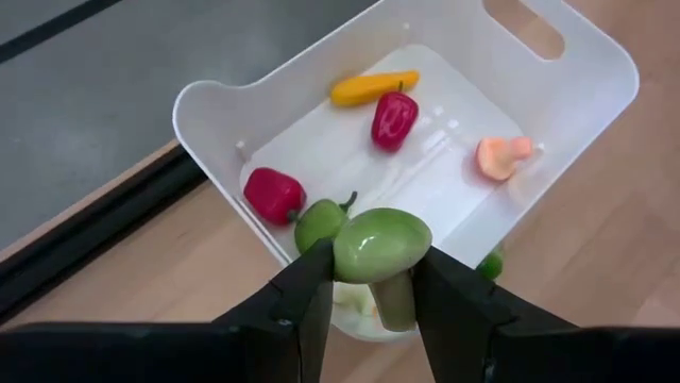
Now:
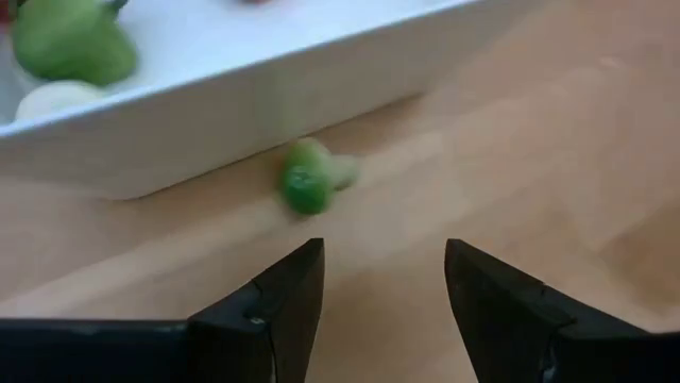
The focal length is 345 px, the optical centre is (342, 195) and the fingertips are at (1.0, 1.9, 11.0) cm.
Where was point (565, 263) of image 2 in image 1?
out of view
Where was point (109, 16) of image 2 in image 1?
[345, 214]
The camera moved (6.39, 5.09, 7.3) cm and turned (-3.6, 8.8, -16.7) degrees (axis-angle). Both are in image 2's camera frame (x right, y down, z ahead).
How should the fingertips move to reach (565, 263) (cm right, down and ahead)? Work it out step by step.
In image 1: out of view, so can't triangulate
Depth ≈ 18.3 cm
Right of the camera ≈ 12.0 cm
Down from the camera ≈ 3.6 cm
From the fingertips = (right, down, depth) - fingertips = (12.0, 3.6, 18.3) - (1.0, 1.9, 11.0) = (11.0, 1.7, 7.3) cm
Between the fingers? no
